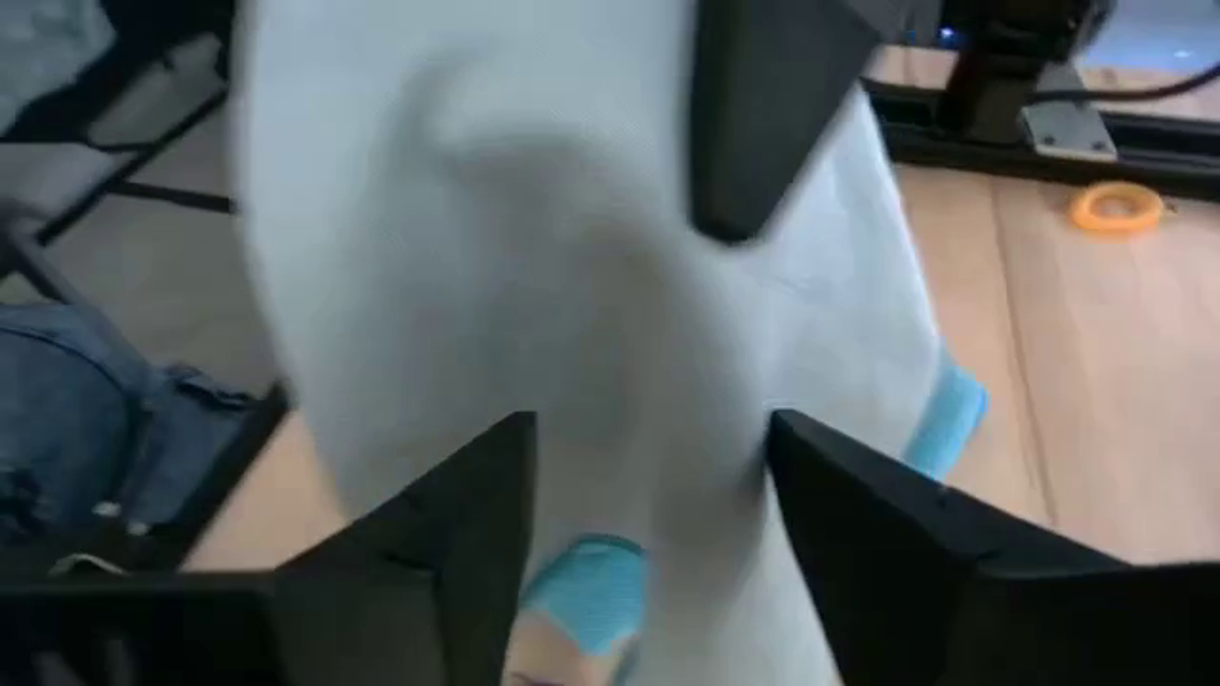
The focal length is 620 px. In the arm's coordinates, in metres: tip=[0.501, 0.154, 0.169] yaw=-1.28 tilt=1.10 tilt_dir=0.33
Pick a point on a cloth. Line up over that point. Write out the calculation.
Cloth: at (630, 343)
Where the gripper would land: (667, 444)
Gap right in the image: about -0.005 m
Gap up in the image: about 0.007 m
Image right, in the arm's axes = (cos(yaw), sin(yaw)) = (cos(-1.28), sin(-1.28)) = (0.287, -0.958)
Image up, in the arm's axes = (-sin(yaw), cos(yaw)) = (0.958, 0.287)
Move = gap right * image right + gap up * image up = -0.005 * (0.287, -0.958) + 0.007 * (0.958, 0.287) = (0.005, 0.007) m
New position = tip + move = (0.501, 0.154) + (0.005, 0.007) = (0.506, 0.161) m
Length of the move = sqrt(0.005^2 + 0.007^2) = 0.009 m
Lined up to begin with (within 0.02 m)? 0.009 < 0.02, so yes
